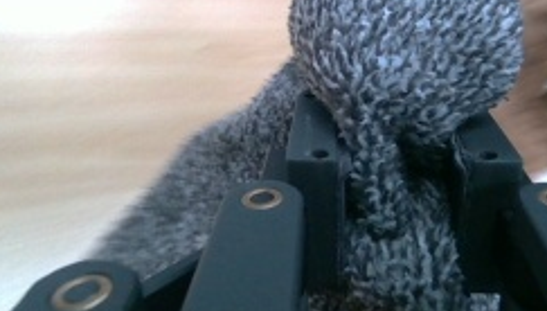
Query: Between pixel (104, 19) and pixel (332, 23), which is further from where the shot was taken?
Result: pixel (104, 19)
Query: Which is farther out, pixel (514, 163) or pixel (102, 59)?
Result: pixel (102, 59)
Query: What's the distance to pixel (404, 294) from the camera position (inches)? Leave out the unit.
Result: 3.4
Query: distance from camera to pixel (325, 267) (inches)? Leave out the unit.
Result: 3.4
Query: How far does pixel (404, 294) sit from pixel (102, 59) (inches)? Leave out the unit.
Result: 8.4
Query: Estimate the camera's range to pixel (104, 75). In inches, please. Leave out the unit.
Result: 9.9
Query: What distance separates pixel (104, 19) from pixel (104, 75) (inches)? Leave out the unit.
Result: 1.6
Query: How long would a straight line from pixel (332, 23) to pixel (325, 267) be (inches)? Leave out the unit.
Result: 1.8
